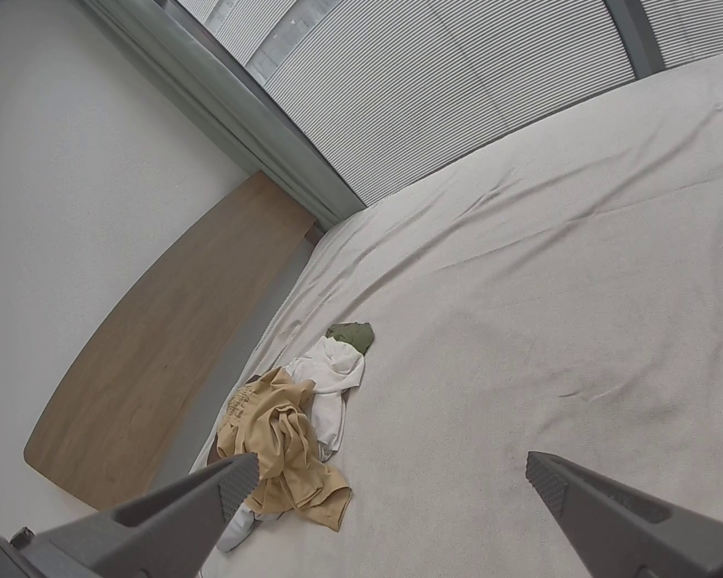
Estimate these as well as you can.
The estimated depth of point (374, 76) from the camera is forty-one inches.
With point (343, 366) set to zero depth, point (300, 116) sits at twenty-nine inches.
From the viewpoint of this photo, point (220, 473) is three inches away.
